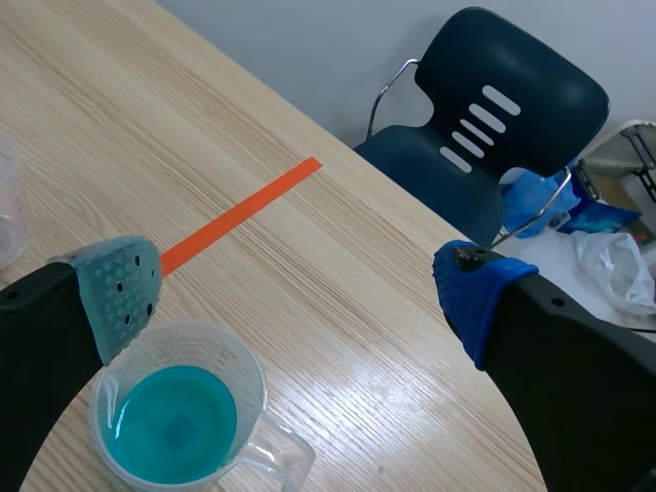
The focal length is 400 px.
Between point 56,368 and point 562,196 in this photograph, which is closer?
point 56,368

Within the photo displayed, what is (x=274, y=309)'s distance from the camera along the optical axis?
371mm

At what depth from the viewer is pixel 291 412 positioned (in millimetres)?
321

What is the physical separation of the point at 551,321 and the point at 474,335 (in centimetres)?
2.6

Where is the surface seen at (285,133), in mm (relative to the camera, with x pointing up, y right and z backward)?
(143, -64, -523)

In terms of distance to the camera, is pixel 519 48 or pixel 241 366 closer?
pixel 241 366

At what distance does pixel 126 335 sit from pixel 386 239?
0.387 metres

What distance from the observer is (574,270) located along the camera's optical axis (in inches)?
83.74

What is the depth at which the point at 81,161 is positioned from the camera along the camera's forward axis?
0.389 meters

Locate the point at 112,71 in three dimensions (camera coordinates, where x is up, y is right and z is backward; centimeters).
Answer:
(20.8, -26.8, -47.8)

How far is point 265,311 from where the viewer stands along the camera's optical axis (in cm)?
36.6

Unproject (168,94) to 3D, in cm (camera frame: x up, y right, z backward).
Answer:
(18.3, -20.4, -48.9)

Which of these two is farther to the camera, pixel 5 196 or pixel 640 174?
pixel 640 174

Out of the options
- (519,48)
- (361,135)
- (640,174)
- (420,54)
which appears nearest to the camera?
(519,48)

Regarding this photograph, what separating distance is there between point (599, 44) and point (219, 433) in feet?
4.470

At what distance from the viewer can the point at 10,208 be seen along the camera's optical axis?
0.881 feet

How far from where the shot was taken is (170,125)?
0.460m

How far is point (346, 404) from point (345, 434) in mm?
24

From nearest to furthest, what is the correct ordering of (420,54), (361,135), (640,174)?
(420,54)
(361,135)
(640,174)

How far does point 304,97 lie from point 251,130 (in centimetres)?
67.9

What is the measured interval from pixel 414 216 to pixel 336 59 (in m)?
0.711

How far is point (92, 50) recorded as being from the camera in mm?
487

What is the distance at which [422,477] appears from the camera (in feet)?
1.075
